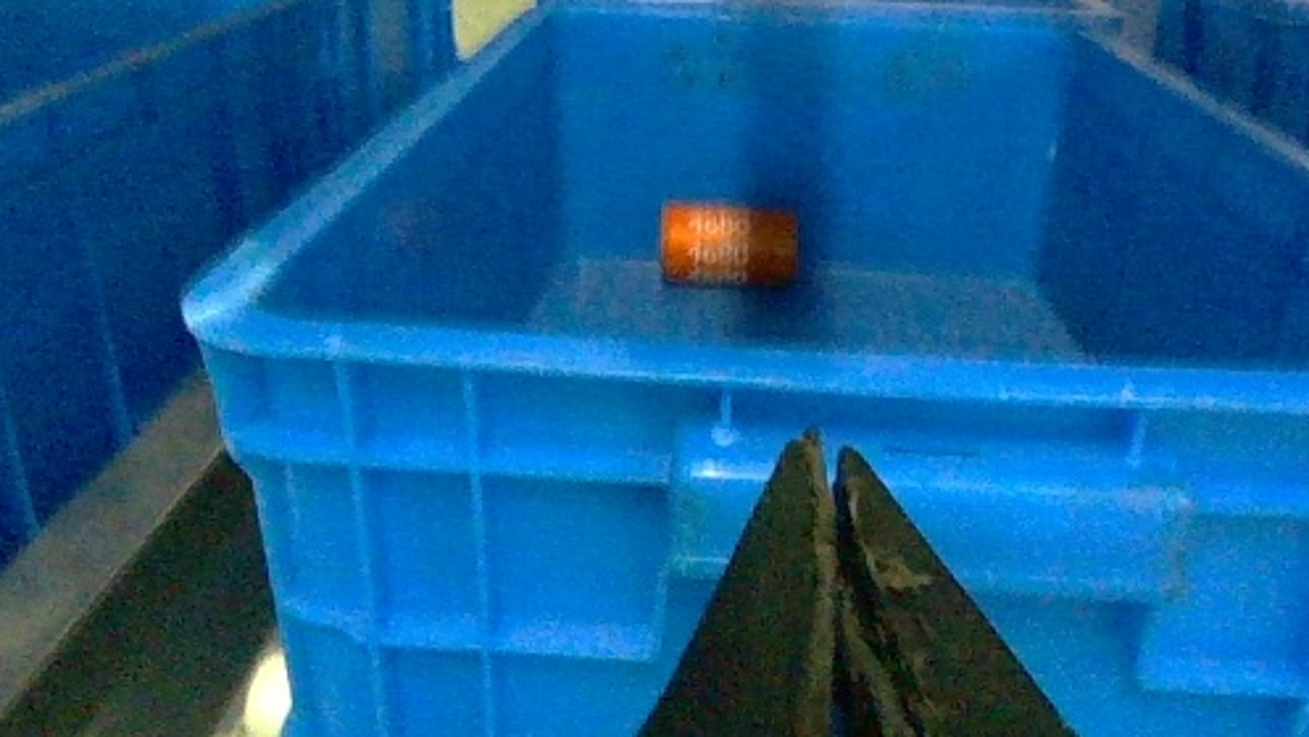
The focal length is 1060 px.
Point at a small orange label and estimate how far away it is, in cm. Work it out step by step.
Position in the image: (712, 243)
Opposite edges: (661, 242), (795, 247)
Size in the image = sqrt((795 - 661)^2 + (247 - 242)^2) = 134 px
True size ≈ 7.7 cm
Distance = focal length * true size / size in the image = 1060 * 7.7 / 134 = 60.9 cm
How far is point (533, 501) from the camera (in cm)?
22.9
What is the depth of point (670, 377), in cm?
20.7
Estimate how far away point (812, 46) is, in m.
0.60
